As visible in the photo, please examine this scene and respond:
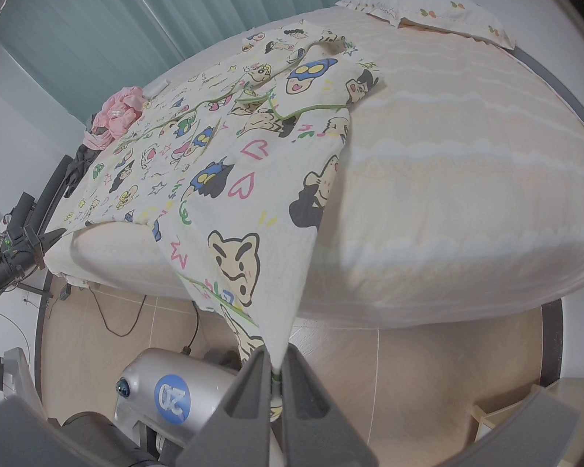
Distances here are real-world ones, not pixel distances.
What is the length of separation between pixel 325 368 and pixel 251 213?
48.4 centimetres

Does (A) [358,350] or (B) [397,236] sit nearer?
(B) [397,236]

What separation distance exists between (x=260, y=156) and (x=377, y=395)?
1.835ft

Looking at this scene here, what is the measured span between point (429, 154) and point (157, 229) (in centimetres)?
23.1

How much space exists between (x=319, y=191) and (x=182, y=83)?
0.67m

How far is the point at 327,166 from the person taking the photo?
0.11 metres

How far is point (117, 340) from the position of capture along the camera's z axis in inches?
23.06

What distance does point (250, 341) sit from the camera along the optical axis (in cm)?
9.8

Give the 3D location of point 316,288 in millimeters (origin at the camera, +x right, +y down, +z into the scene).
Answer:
(20, 42, 144)

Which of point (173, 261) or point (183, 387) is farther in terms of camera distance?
point (183, 387)

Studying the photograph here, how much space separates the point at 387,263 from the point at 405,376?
0.47 meters

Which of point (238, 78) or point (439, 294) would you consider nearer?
point (439, 294)

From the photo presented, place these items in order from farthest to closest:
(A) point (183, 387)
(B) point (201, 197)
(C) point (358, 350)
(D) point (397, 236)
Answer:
(C) point (358, 350), (A) point (183, 387), (B) point (201, 197), (D) point (397, 236)

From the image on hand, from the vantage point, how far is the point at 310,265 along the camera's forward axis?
128 mm

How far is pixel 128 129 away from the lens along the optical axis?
1.298 ft

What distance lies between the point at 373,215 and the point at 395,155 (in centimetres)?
5.3

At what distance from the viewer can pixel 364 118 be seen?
15.2cm

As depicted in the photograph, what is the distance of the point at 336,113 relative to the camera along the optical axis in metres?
0.15

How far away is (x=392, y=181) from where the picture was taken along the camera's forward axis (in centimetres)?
12.2

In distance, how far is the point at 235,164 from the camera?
5.52 inches

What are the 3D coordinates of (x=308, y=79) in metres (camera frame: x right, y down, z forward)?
(0.019, -0.145, 0.152)

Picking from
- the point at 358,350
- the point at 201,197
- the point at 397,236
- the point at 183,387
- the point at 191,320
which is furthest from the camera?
the point at 191,320

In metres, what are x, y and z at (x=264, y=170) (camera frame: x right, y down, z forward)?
(-0.018, -0.042, 0.125)
